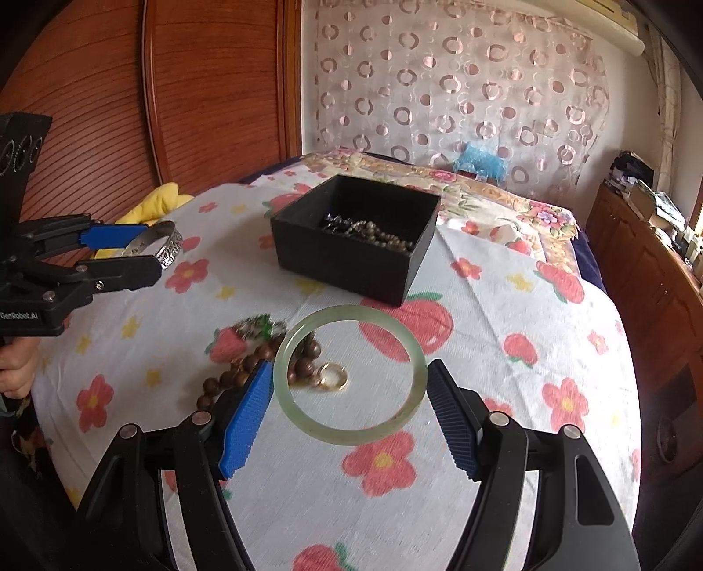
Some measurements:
**Question:** If you measured straight from the point at <539, 398> to the point at <313, 69> with a ruler, what would you get? A rough figure will do. Reply in plain English.
**Answer:** Around 97in.

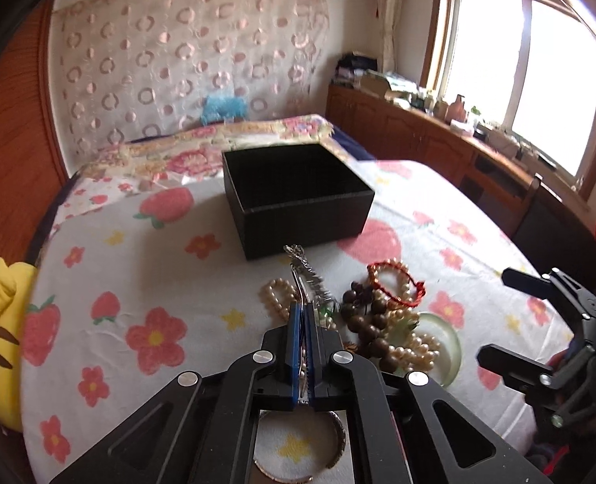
**Question:** If you measured straight from the point at <145, 169> to the point at <179, 119> with a ruler, what would you get? A rough figure will do. Reply in plain English.
**Answer:** Around 41in.

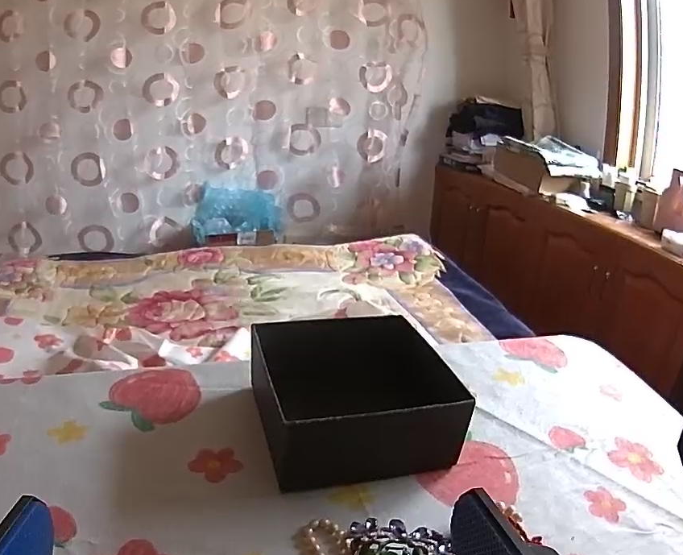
**Question:** If you measured straight from the point at <521, 68> to the point at <339, 196> with a ruler, what would you get? A rough figure will do. Reply in plain English.
**Answer:** Around 44in.

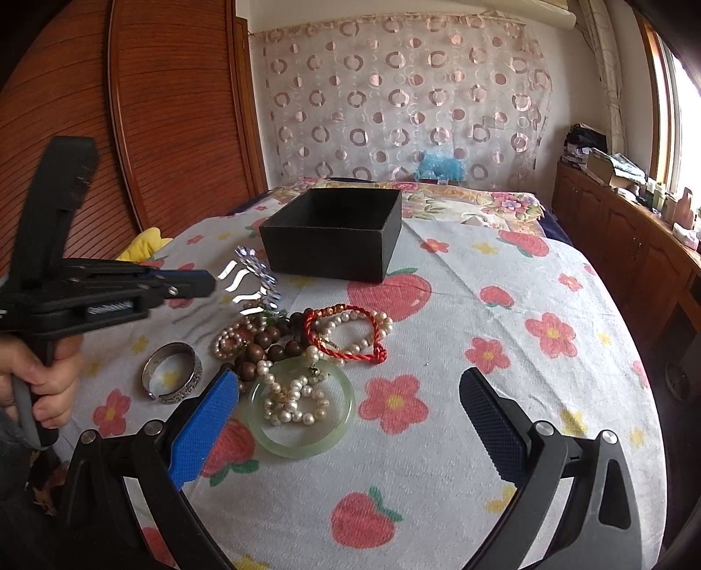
**Question:** If you measured straight from the point at <529, 323> to the point at <246, 166> with a ruler, what would you get? A rough figure will do. Reply in plain English.
**Answer:** Around 57in.

